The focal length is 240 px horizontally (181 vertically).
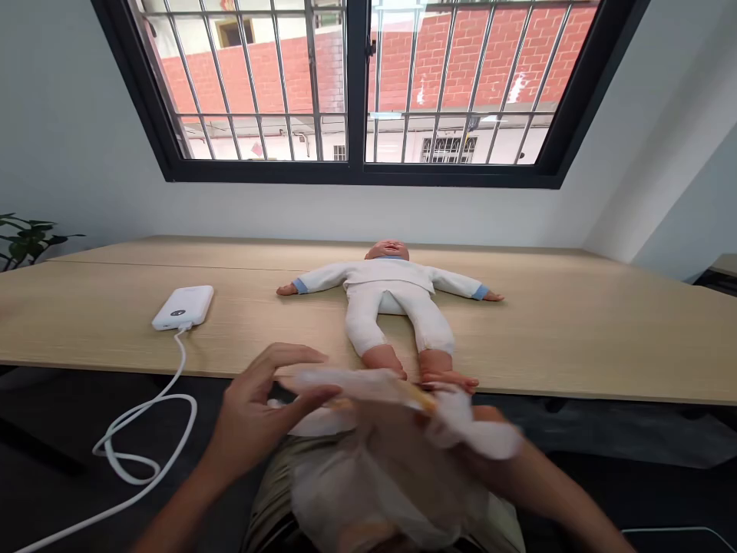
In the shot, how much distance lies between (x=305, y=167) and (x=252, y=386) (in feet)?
3.151

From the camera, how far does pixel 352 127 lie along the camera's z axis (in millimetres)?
785

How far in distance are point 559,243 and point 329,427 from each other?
3.989 ft

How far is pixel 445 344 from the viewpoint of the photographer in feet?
1.057

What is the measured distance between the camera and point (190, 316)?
1.341 feet

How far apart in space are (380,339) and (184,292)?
0.403 m

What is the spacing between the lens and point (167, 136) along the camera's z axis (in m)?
0.809

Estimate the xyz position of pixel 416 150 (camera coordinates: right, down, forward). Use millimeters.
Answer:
(835, -2913, 4214)

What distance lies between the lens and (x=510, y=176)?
916mm

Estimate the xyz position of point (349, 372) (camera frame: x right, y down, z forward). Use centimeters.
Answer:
(-1.4, 9.4, 18.0)

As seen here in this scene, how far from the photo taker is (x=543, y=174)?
2.871 ft

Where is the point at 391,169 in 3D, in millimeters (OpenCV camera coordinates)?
(83, -520, 887)

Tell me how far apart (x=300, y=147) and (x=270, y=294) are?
5.504 meters

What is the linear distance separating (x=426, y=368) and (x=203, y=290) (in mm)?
459

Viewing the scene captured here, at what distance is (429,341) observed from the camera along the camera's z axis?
1.071 feet

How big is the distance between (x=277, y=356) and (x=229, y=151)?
6476 millimetres

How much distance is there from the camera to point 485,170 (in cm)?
90.8

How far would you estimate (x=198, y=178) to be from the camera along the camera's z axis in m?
0.890
